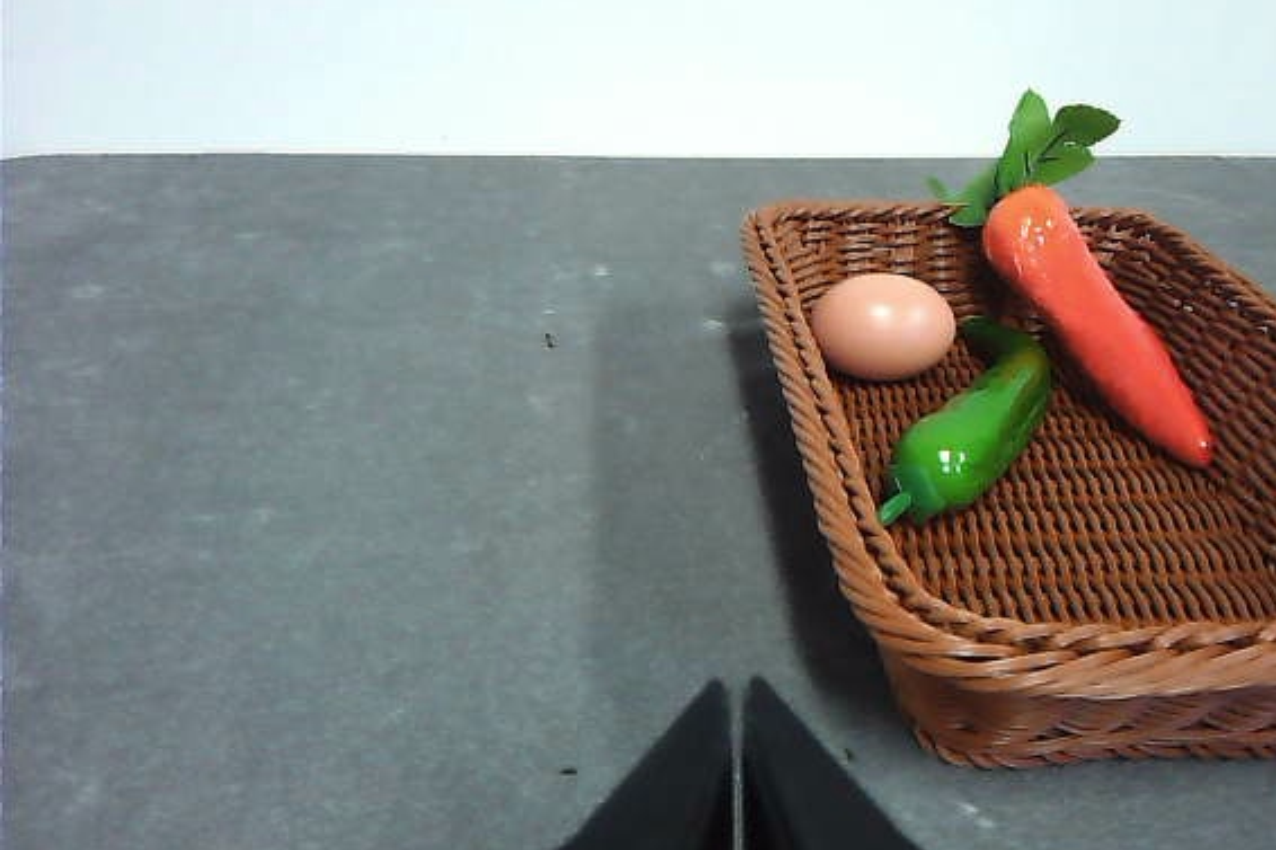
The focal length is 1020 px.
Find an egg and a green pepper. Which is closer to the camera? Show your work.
Egg: pixel (884, 323), depth ≈ 40.5 cm
Green pepper: pixel (970, 431), depth ≈ 33.6 cm
Compare the depths: 33.6 < 40.5
Answer: green pepper
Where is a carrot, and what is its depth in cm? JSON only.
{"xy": [1096, 323], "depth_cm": 40.0}
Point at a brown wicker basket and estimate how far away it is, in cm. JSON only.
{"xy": [1128, 675], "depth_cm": 21.5}
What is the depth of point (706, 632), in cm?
30.9
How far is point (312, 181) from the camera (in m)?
0.625
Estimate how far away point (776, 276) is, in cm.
38.0
